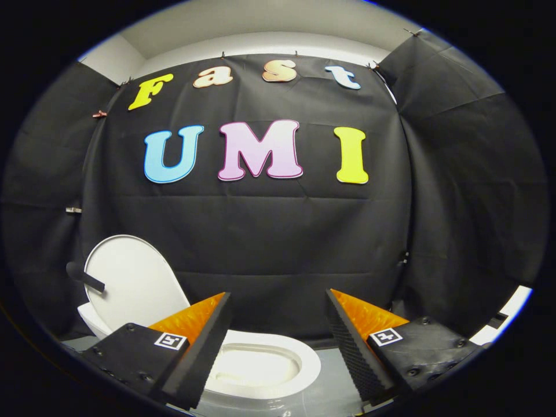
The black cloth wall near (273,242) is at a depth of 73.5 cm.
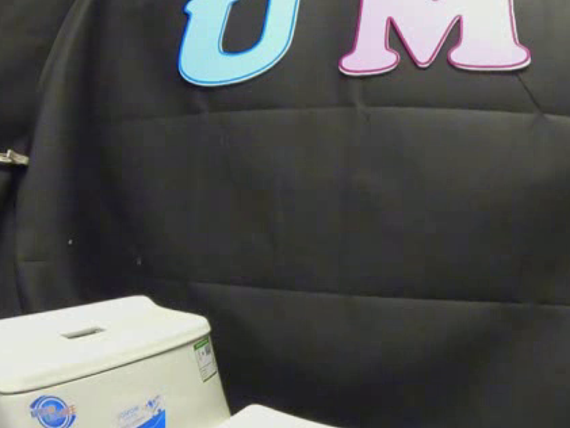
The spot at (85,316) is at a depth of 58.7 cm.
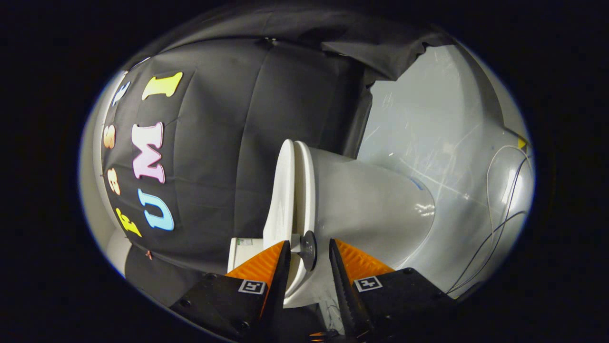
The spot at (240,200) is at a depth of 70.0 cm.
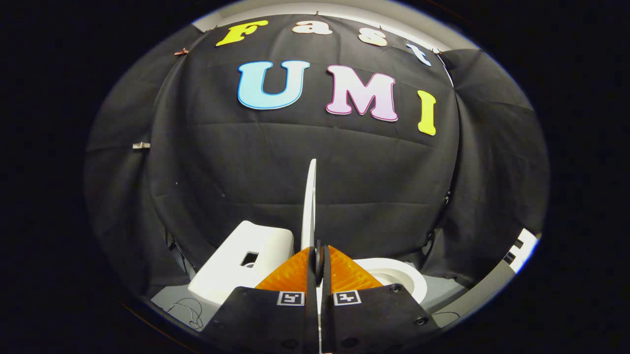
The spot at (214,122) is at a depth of 53.4 cm.
